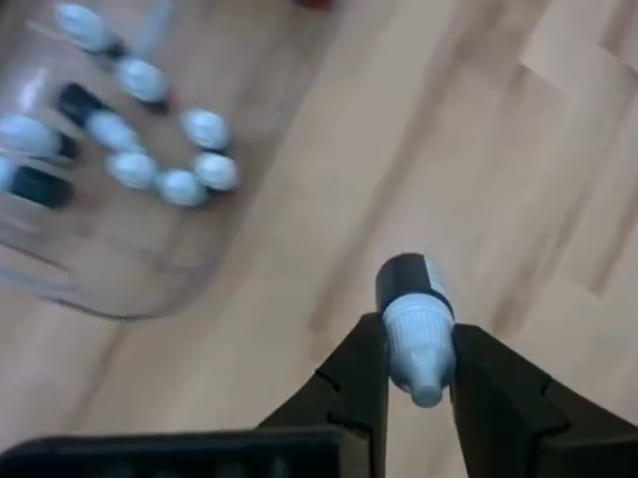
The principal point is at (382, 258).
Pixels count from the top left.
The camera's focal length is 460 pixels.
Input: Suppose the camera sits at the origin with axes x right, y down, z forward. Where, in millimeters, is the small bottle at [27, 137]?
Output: (-169, -57, 218)
